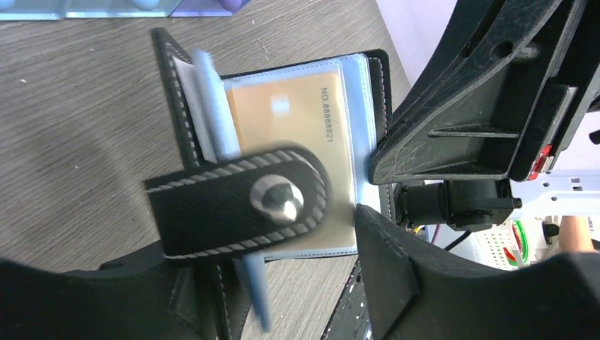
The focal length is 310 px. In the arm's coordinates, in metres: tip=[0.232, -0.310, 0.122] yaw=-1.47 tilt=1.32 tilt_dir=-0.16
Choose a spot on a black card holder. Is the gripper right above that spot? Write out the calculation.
Black card holder: pixel (223, 282)
Going straight down, the gripper lands at: (293, 208)
Error right in the image: about -0.047 m
Error up in the image: about -0.033 m
Image right, in the arm's axes = (cos(yaw), sin(yaw)) = (cos(-1.47), sin(-1.47)) = (0.101, -0.995)
Image up, in the arm's axes = (-sin(yaw), cos(yaw)) = (0.995, 0.101)
Move = error right * image right + error up * image up = -0.047 * (0.101, -0.995) + (-0.033) * (0.995, 0.101) = (-0.038, 0.043) m
Target = tip + move = (0.232, -0.310) + (-0.038, 0.043) = (0.194, -0.267) m
Distance to move = sqrt((-0.038)^2 + 0.043^2) = 0.057 m
Lined up (within 0.02 m)? 0.057 >= 0.02, so no
